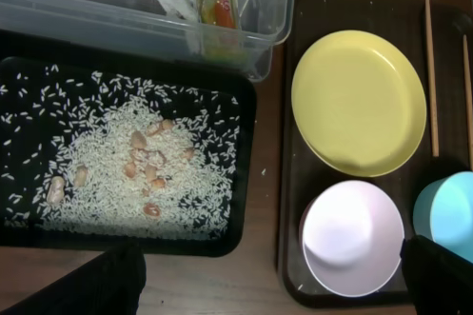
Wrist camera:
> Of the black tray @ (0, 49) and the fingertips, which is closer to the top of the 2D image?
the black tray @ (0, 49)
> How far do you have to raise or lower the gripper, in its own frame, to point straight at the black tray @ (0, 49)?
up 1.0 in
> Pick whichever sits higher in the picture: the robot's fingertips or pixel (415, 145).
pixel (415, 145)
